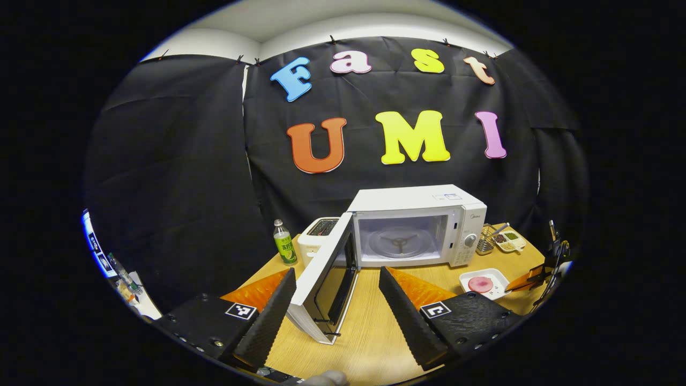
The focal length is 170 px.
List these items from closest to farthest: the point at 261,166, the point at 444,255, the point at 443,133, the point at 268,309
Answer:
the point at 268,309 < the point at 444,255 < the point at 443,133 < the point at 261,166

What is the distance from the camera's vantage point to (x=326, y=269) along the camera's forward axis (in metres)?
0.25

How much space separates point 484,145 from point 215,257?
1511mm

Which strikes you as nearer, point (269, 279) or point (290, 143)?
point (269, 279)

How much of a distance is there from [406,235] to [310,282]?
19.27 inches

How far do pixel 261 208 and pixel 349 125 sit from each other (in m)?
0.68

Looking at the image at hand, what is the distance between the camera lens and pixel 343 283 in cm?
41.7

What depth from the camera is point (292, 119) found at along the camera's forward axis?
2.572 ft

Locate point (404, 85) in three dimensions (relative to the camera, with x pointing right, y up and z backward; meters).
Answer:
(0.319, 0.639, -0.666)

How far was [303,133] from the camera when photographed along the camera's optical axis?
79.0 centimetres

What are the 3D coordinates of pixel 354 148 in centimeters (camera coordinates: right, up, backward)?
(5.5, 25.1, -78.0)

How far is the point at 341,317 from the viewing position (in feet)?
1.07

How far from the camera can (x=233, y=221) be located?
0.73 metres

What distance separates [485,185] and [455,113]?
45.0cm

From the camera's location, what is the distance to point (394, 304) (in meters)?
0.10

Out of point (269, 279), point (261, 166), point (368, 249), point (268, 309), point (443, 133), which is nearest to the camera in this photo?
point (268, 309)

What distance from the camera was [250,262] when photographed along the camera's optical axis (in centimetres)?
79.1

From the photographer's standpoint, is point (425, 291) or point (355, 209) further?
point (355, 209)

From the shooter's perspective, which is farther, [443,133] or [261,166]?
[261,166]

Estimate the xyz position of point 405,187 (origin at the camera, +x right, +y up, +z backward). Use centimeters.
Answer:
(24.7, 3.2, -64.3)

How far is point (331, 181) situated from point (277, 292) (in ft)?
2.44

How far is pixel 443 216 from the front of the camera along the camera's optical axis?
452 millimetres

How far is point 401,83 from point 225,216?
3.842ft
